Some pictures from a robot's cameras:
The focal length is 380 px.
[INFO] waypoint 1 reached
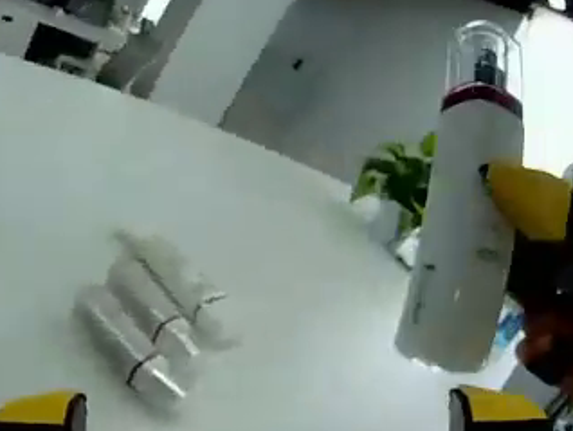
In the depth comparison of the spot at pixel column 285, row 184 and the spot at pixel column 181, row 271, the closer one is the spot at pixel column 181, row 271.
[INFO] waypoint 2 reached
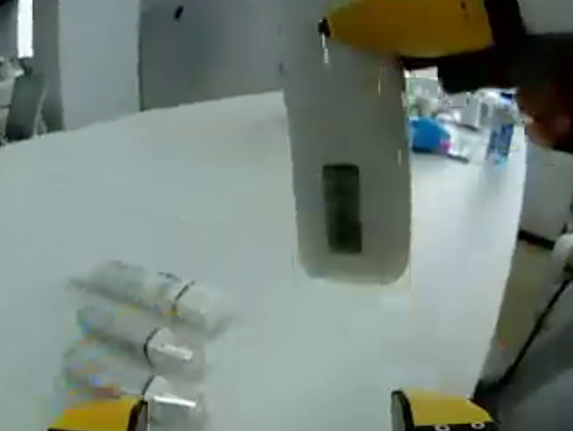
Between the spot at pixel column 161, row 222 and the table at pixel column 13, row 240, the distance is 22.5 centimeters.
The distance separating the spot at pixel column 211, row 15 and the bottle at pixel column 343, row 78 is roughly 335.6 centimeters.
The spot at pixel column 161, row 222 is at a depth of 52.4 centimeters.
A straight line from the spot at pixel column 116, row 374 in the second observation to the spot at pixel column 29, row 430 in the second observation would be 9.0 centimeters long.
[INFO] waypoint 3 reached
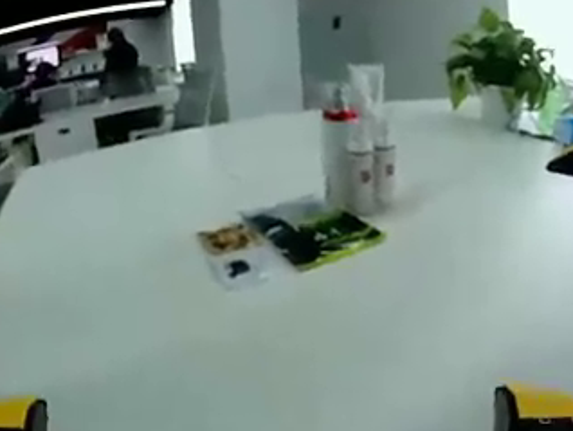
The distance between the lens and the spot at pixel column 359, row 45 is 331.3 centimeters.
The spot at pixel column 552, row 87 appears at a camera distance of 97.4 centimeters.
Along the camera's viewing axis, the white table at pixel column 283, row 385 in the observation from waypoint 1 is 35.6 centimeters out.
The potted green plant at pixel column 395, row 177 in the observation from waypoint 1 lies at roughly 116.3 centimeters from the camera.
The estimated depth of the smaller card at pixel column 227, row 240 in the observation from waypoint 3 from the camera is 43.9 centimeters.
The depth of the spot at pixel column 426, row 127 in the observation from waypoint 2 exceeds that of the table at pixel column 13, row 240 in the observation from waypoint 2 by 48.1 centimeters.
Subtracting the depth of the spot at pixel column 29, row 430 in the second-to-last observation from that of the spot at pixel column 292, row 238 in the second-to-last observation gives 30.1 centimeters.
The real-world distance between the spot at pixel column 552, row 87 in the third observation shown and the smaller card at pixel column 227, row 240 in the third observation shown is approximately 116.9 centimeters.
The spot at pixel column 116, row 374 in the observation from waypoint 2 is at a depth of 24.8 centimeters.
